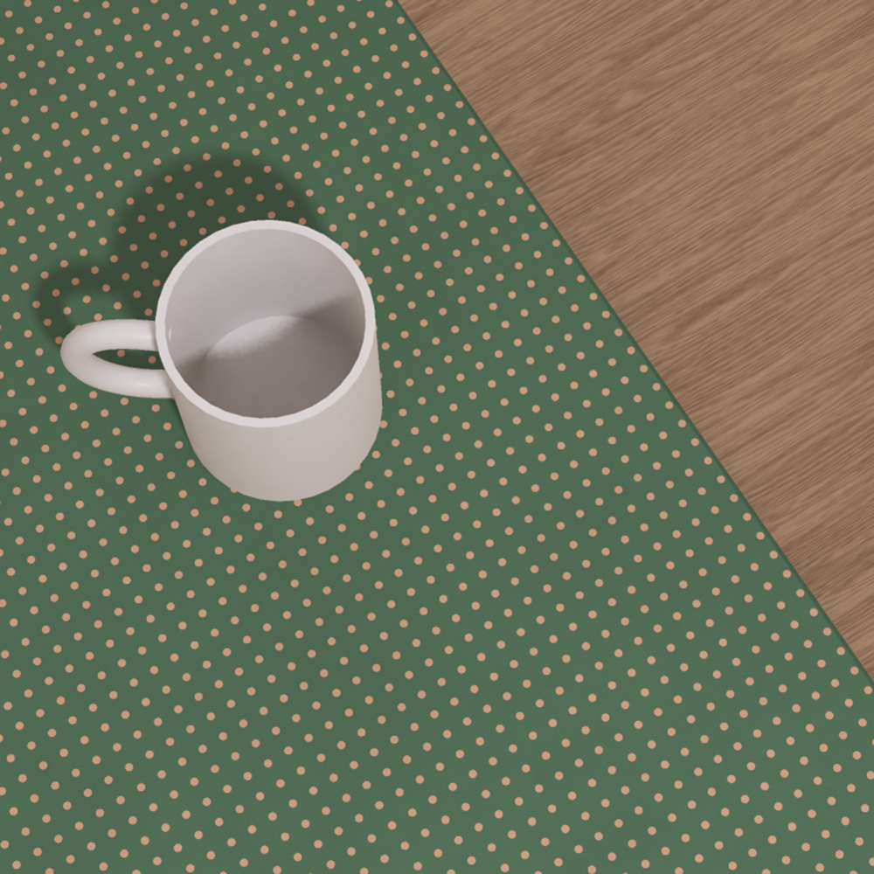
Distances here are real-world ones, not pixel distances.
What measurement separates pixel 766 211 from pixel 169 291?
3.298ft

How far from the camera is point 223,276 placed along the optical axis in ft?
2.809

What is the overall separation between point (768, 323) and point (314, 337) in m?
0.882

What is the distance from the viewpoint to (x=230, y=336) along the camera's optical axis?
90.7 centimetres

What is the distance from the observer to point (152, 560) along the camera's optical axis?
2.910 feet

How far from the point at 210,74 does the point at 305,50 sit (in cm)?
3.7

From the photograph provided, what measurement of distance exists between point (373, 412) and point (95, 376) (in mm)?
97

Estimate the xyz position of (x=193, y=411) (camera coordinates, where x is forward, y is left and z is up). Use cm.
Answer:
(82.1, 8.0, 0.8)

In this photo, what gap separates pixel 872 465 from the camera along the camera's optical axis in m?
1.713

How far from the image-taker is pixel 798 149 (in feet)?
5.843

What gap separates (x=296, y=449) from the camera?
83.6 centimetres

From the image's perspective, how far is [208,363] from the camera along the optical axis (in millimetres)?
904

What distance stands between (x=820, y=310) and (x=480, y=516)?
2.948 feet

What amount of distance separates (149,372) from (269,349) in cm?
4.9

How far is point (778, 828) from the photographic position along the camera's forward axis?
0.858 metres

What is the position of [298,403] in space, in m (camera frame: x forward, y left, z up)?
(0.899, 0.050, 0.012)

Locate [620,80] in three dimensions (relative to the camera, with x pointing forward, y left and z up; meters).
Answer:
(1.797, -0.131, 0.255)

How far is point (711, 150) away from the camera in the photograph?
70.13 inches
